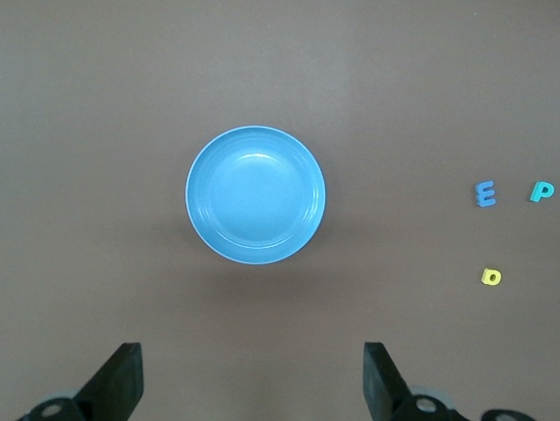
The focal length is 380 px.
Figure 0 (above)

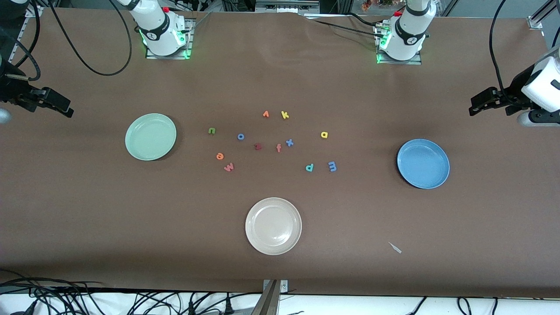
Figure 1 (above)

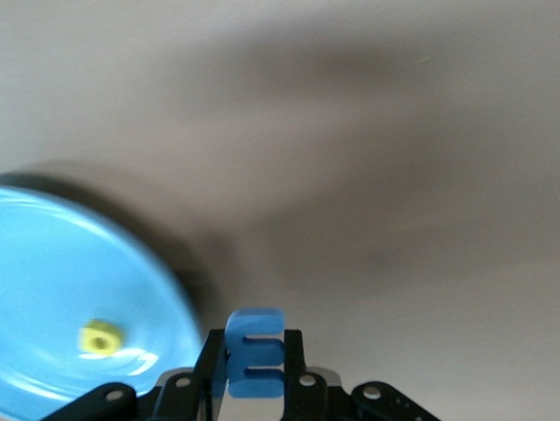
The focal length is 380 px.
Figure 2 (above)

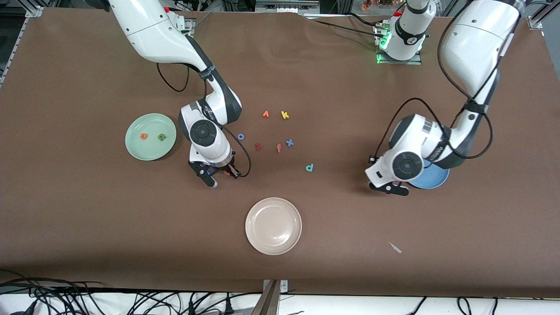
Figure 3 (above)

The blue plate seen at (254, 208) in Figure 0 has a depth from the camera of 55.2cm.
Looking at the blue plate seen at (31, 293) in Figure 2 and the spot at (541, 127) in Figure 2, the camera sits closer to the spot at (541, 127) in Figure 2.
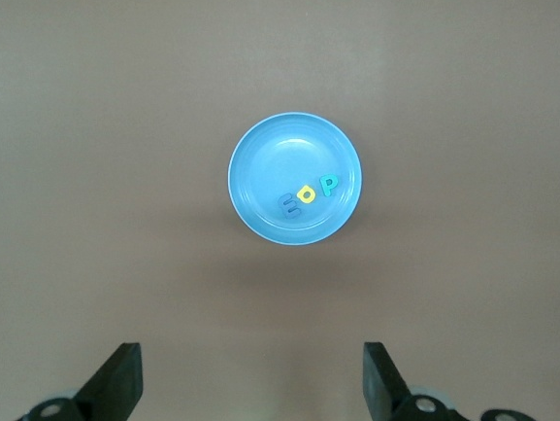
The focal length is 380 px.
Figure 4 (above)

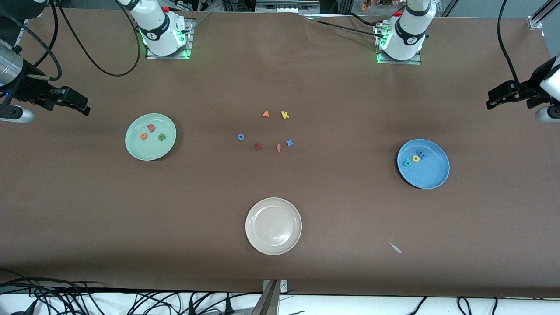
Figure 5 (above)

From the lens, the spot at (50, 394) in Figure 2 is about 26.9cm away.
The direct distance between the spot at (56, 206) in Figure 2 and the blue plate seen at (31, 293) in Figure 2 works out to 9.5cm.
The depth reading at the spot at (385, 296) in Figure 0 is 58.7cm.
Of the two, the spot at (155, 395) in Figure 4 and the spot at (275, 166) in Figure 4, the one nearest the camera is the spot at (275, 166) in Figure 4.
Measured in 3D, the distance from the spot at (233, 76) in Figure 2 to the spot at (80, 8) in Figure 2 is 7.1cm.
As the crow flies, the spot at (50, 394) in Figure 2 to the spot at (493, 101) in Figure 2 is 33.2cm.
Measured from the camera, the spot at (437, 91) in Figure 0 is 53.5cm away.
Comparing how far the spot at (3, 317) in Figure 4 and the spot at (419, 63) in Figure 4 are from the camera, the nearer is the spot at (419, 63) in Figure 4.
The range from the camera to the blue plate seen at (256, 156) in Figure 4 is 56.8cm.
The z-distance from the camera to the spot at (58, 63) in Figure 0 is 51.8cm.
